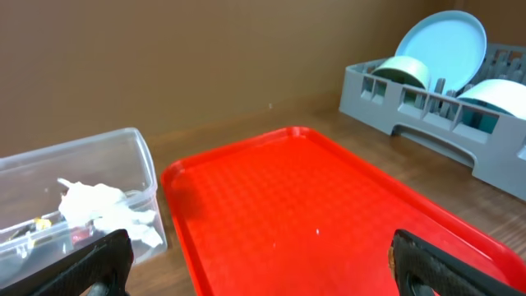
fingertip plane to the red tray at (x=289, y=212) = 21.5 cm
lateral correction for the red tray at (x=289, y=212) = right
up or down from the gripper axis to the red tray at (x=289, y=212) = down
